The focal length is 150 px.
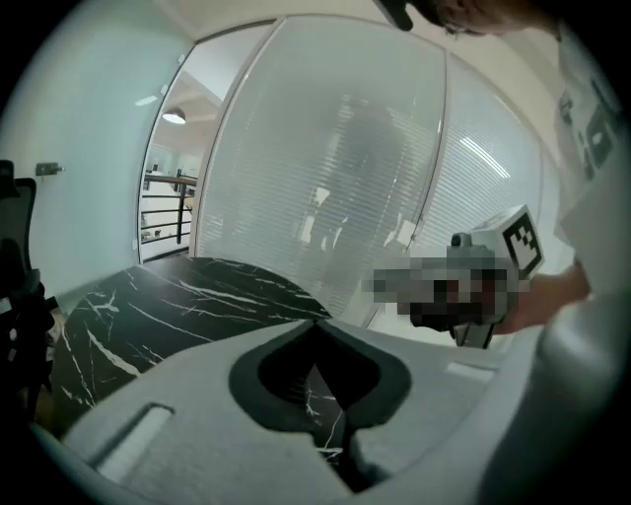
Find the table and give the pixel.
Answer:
(149,307)

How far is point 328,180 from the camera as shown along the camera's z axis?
0.604 m

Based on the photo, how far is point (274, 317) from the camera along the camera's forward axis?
42.9 centimetres

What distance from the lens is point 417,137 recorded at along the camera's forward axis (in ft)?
1.657

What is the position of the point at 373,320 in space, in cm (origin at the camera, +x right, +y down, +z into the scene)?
(30.5, 37.0, 72.6)

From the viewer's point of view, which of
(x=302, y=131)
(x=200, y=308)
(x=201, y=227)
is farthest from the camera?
(x=201, y=227)

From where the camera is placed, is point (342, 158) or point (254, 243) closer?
point (342, 158)

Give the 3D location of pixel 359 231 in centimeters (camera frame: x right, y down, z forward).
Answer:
(19.2, -8.8, 64.1)

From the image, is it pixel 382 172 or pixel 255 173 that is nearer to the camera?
pixel 382 172

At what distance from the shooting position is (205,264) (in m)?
0.524

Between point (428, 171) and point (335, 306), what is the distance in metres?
0.799

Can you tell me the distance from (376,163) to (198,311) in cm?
83.1

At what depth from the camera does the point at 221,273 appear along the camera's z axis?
518 millimetres

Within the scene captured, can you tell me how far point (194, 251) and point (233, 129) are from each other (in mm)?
718

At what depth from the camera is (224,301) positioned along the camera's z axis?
15.93 inches

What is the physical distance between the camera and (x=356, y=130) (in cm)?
53.6

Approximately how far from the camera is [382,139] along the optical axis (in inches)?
20.97

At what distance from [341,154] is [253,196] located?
0.444 meters
